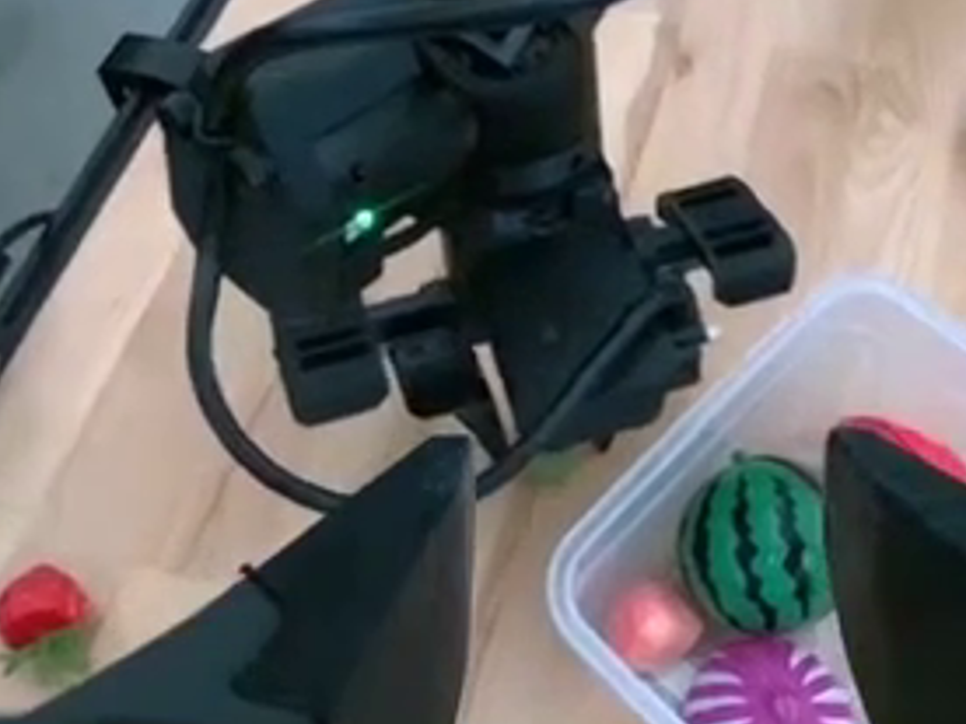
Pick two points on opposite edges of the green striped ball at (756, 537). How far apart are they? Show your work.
True size ≈ 5.9 cm
Edge pixels: (756, 456), (756, 631)
Apparent size = 631 - 456 = 175 px
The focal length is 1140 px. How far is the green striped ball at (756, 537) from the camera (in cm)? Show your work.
Distance = focal length * true size / apparent size = 1140 * 5.9 / 175 = 38.4 cm
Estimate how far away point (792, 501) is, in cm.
38.2
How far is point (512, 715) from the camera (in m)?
0.405
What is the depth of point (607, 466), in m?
0.455
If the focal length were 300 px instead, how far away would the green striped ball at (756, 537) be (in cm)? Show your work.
Distance = focal length * true size / apparent size = 300 * 5.9 / 175 = 10.1 cm
